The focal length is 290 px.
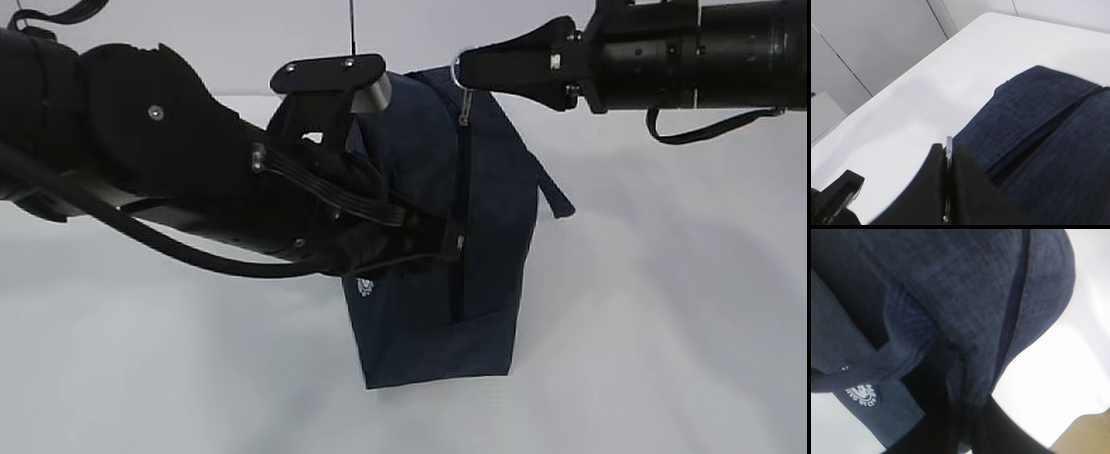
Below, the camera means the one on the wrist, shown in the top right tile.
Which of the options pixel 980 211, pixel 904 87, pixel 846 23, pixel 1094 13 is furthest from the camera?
pixel 846 23

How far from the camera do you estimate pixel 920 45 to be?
3.860ft

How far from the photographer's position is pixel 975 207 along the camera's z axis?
0.247ft

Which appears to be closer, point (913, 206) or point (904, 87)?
point (913, 206)

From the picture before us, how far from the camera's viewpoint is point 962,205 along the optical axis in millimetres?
77

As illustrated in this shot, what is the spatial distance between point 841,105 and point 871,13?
1.200 feet

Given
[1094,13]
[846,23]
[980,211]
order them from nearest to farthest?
[980,211] < [1094,13] < [846,23]

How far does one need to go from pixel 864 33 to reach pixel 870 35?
2.2 centimetres

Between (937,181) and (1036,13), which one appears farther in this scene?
(1036,13)

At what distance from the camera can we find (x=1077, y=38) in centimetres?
54.3

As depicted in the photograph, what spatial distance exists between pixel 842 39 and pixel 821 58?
9.9 centimetres

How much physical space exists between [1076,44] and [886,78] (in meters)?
0.808

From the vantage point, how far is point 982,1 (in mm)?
801

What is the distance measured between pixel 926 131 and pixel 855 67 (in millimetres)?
650

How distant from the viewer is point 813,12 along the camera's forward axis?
92.7 cm

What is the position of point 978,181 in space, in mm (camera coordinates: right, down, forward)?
(6, 21, 89)

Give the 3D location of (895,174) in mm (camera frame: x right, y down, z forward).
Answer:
(-116, 110, 512)

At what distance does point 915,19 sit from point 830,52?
343mm

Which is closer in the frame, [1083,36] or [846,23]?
[1083,36]

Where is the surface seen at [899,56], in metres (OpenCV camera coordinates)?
(-0.249, -0.226, 1.147)

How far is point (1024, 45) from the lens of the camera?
610 millimetres

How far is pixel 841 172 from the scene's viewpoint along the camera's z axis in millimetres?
591

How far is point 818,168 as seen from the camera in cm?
64.2
